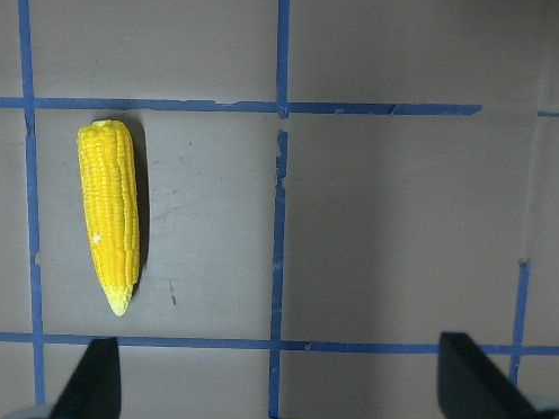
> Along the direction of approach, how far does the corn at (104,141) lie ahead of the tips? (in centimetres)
Around 30.4 centimetres to go.
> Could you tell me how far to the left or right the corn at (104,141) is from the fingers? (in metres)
Looks like 0.129 metres left.
